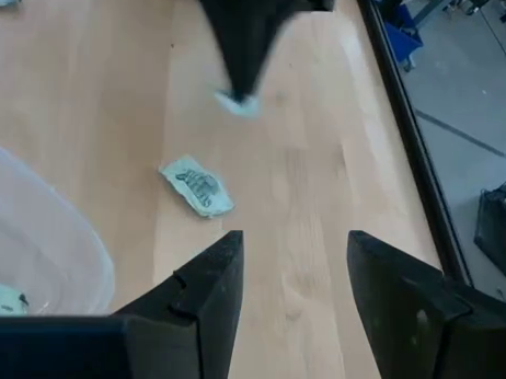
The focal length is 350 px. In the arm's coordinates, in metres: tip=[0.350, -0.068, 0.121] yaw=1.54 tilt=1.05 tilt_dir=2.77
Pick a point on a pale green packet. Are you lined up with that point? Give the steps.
Pale green packet: pixel (198, 185)
Spot straight below the gripper: (165, 326)
Error right in the picture ≈ 0.007 m
Error up in the picture ≈ 0.094 m
Picture right, in the arm's axes = (cos(yaw), sin(yaw)) = (cos(1.54), sin(1.54)) = (0.031, 1.000)
Picture up, in the arm's axes = (-sin(yaw), cos(yaw)) = (-1.000, 0.031)
Move = error right × picture right + error up × picture up = 0.007 × (0.031, 1.000) + 0.094 × (-1.000, 0.031) = (-0.094, 0.010) m
Target = tip + move = (0.350, -0.068) + (-0.094, 0.010) = (0.256, -0.058) m
Length of the move = √((-0.094)² + 0.010²) = 0.095 m
Lined up (within 0.02 m)? 0.095 ≥ 0.02, so no
